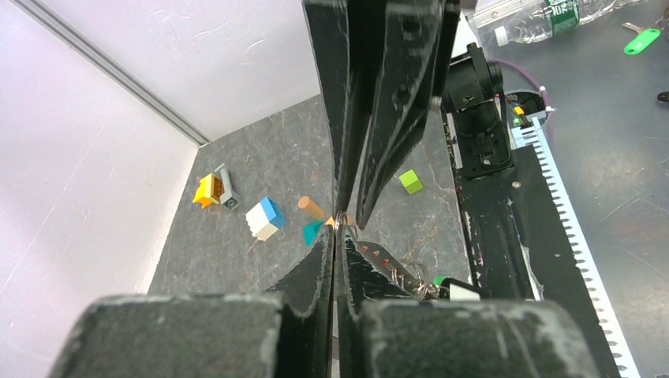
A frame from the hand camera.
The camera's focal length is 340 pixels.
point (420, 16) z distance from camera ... 14 centimeters
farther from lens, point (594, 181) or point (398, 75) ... Point (594, 181)
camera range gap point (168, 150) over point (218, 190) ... 14 centimeters
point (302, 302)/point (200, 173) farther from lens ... Point (200, 173)
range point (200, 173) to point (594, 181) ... 86 centimeters
